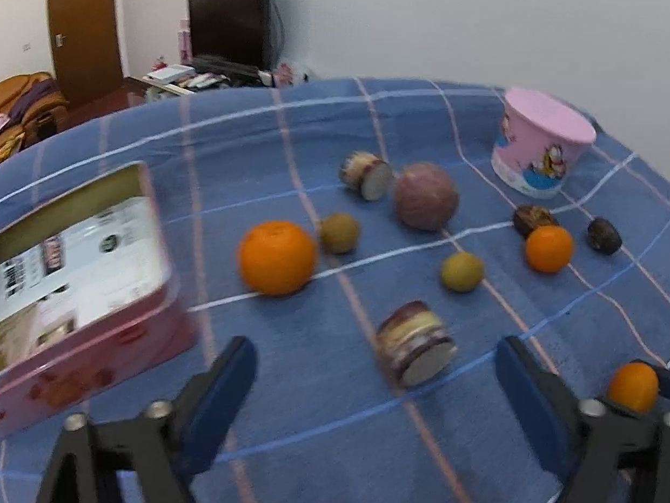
Panning which way, right or left, would be a mistake if you want the pink cartoon cup centred in the shot?
[a] left [b] right
Answer:
[a]
If the pink cartoon cup and the purple round fruit at pixel (427,196) were accidentally swapped, on which side of the pink cartoon cup would the purple round fruit at pixel (427,196) then be, right or left?
[a] right [b] left
Answer:
[a]
